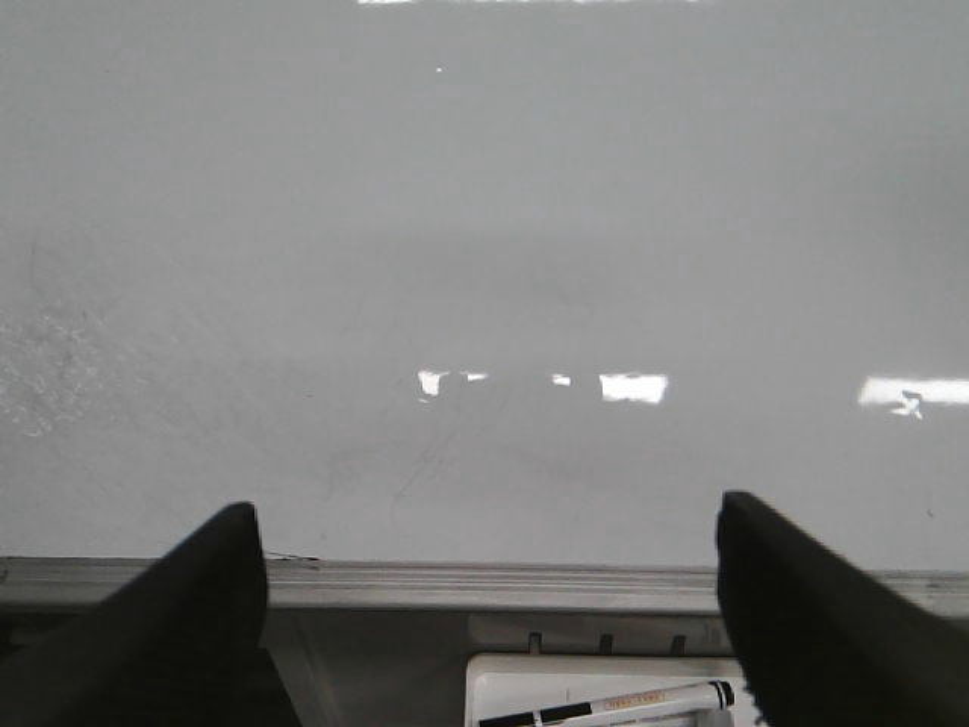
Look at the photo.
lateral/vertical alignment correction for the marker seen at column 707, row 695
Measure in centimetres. 12.4 right / 25.7 down
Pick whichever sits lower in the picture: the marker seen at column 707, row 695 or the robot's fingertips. the marker seen at column 707, row 695
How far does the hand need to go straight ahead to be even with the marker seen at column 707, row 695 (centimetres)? 22.1
